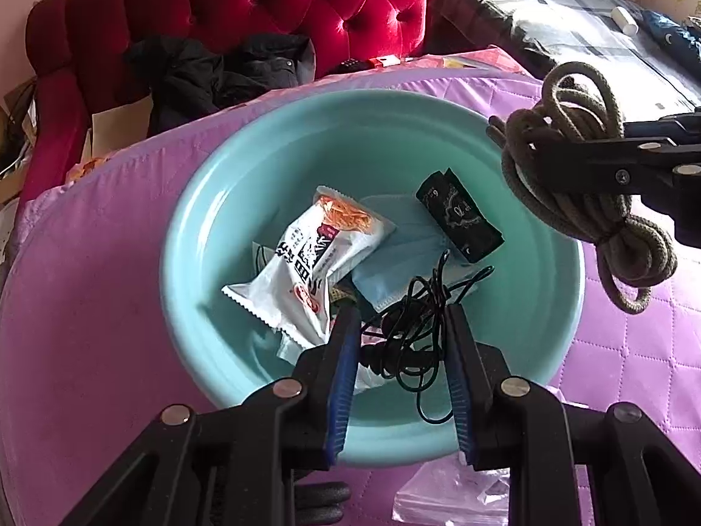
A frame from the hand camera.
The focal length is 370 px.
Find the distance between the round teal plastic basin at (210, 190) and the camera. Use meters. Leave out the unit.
0.241
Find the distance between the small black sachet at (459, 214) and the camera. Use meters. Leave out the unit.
0.292
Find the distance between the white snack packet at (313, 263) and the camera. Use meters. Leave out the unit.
0.244
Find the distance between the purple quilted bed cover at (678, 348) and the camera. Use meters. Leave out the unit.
0.265
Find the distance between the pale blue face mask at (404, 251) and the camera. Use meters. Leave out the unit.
0.290
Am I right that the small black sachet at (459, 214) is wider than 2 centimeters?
Yes.
